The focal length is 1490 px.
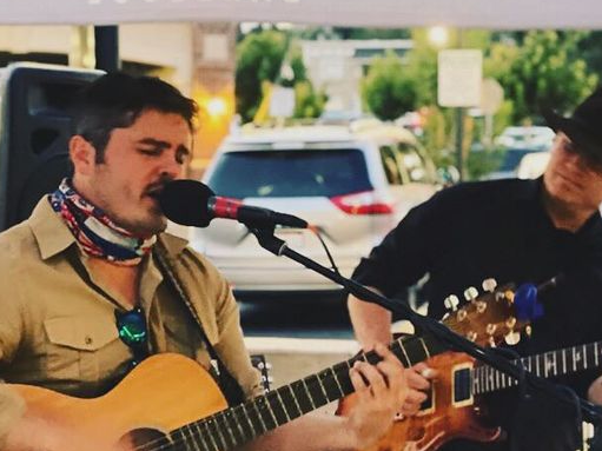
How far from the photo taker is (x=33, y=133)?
4082mm

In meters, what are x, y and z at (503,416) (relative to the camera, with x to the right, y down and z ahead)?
(0.48, 0.45, 3.51)

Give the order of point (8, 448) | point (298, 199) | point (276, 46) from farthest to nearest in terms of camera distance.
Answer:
point (276, 46) > point (298, 199) > point (8, 448)

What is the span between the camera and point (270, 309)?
13845 millimetres

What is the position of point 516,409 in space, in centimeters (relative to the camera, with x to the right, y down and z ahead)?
(51, 44, 352)

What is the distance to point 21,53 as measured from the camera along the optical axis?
2365cm

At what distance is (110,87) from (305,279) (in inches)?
410

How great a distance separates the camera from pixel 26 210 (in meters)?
4.04

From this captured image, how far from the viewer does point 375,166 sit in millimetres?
13222

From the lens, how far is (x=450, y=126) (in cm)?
2428

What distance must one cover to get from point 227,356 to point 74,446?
1.35 ft

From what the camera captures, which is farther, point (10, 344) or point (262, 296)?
point (262, 296)

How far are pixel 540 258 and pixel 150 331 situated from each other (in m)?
1.11

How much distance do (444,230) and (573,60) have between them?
101ft

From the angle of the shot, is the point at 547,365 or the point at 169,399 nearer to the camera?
the point at 169,399

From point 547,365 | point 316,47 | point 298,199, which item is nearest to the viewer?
point 547,365

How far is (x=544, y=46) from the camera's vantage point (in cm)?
3165

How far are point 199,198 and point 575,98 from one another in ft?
92.5

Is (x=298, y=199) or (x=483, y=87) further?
(x=483, y=87)

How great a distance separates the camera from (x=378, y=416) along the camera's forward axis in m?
2.86

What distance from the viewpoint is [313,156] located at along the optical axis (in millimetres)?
13251

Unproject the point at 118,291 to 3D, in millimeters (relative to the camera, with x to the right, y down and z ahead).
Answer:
(-351, 127, 2867)

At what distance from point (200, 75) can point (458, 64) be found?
37.0 feet
